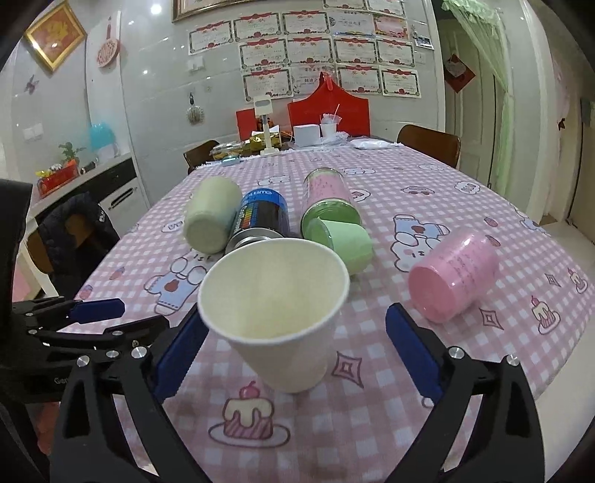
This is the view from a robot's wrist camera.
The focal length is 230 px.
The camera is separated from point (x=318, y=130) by eighty-seven centimetres.
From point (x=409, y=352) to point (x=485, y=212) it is thirty-eight centimetres.
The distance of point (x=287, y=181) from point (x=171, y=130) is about one hundred fourteen centimetres.
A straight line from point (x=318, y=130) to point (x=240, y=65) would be sixty-nine centimetres long.
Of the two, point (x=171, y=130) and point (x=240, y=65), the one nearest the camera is point (x=240, y=65).
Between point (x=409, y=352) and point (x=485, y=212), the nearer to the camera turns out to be point (x=409, y=352).
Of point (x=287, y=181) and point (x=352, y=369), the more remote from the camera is point (x=287, y=181).
